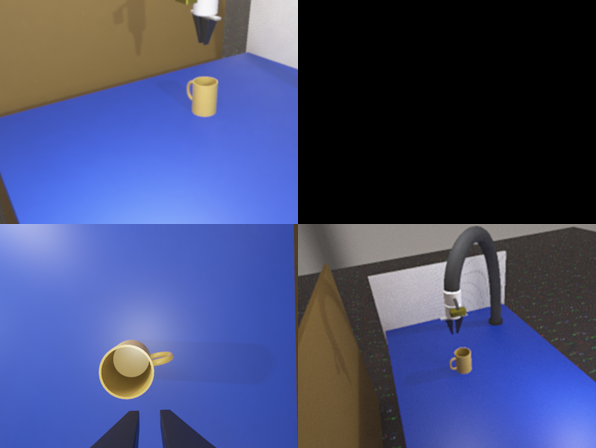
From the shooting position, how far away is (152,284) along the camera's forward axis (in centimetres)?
33.4

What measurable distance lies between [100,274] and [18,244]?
16.0 centimetres

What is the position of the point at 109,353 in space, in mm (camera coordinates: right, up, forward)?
(-54, -23, 235)

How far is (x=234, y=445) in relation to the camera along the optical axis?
1.165 feet

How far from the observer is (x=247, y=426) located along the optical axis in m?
0.354

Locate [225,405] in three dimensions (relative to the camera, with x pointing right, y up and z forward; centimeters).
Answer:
(15.7, -14.3, 35.1)

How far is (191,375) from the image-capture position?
0.345 meters

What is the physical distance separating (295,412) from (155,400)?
0.964 ft

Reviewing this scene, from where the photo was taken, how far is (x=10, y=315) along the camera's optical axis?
0.327m

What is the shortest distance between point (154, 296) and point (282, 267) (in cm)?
26.3

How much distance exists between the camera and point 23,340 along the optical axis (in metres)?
0.330

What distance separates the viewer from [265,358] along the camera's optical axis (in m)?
0.349

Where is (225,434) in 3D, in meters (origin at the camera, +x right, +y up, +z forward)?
(0.157, -0.203, 0.353)

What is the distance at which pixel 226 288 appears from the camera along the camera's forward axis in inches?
13.38

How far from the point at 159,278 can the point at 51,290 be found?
0.207 m

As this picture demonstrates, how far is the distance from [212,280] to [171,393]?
0.239m

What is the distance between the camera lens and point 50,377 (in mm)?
335

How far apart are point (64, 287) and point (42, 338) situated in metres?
0.106
